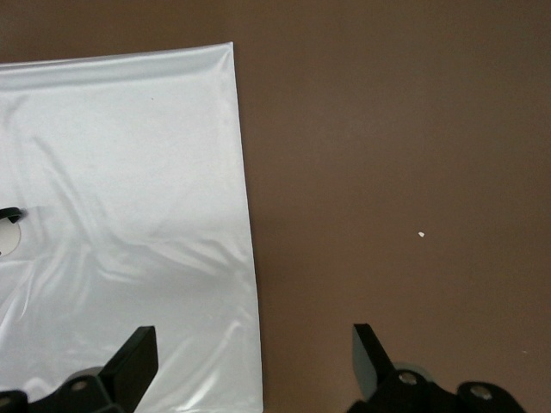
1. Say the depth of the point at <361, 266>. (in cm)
59.4 cm
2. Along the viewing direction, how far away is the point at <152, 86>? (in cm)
57.1 cm
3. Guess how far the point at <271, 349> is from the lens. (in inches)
24.4 in
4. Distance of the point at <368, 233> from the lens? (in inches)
23.1 in
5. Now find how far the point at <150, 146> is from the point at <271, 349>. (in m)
0.431 m
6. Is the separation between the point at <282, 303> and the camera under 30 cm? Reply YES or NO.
NO
